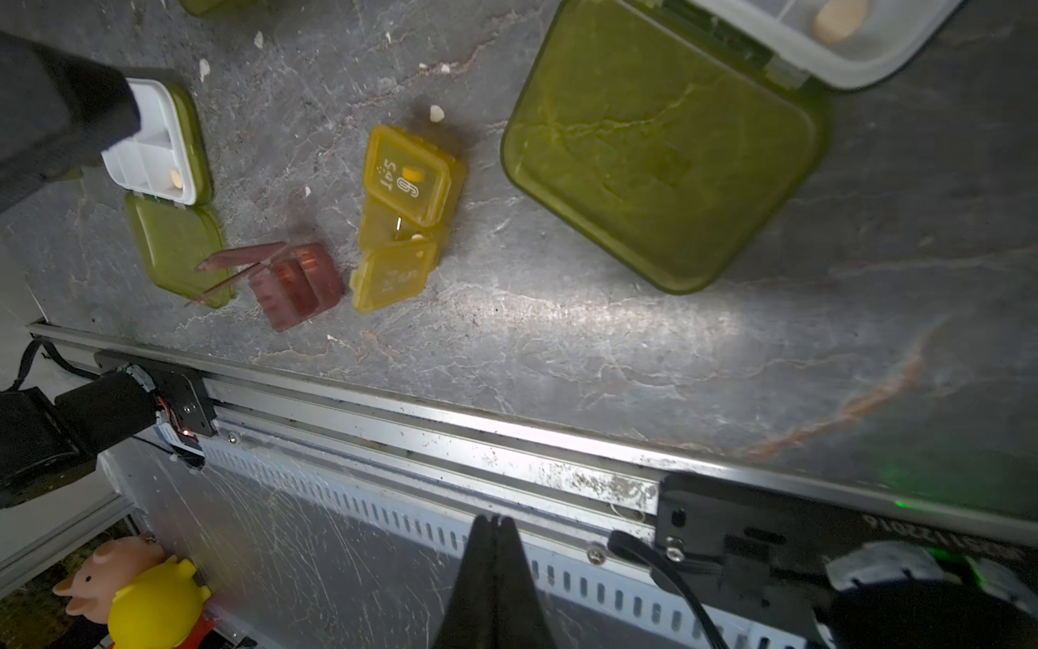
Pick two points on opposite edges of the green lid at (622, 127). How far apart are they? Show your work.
Actual span: about 10.6 cm
Endpoints: (528, 78), (777, 210)
Span in pixels = sqrt((777 - 528)^2 + (210 - 78)^2) = 282 px
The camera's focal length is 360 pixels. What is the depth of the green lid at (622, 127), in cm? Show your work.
Distance from the camera = focal length * actual span / span in pixels = 360 * 10.6 / 282 = 13.5 cm
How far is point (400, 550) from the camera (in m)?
0.317
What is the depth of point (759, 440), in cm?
16.7
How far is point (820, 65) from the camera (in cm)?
10.5
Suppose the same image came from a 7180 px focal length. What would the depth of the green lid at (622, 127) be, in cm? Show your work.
Distance from the camera = focal length * actual span / span in pixels = 7180 * 10.6 / 282 = 269.9 cm
